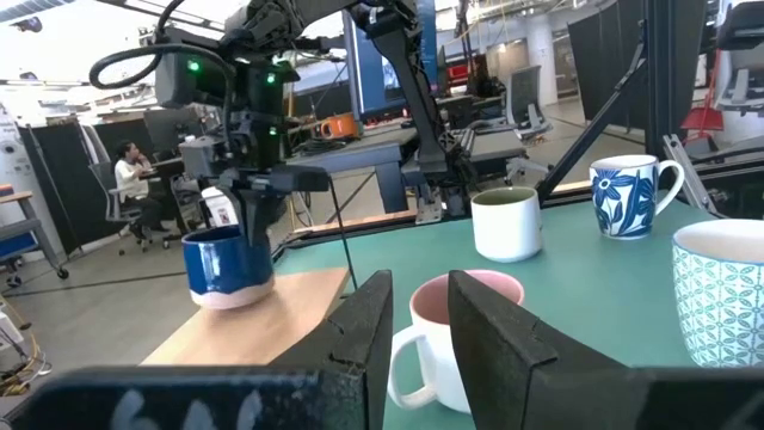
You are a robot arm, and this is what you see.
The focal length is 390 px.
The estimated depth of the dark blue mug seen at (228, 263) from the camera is 0.485 m.
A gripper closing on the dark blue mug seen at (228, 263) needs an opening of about 0.106 m.
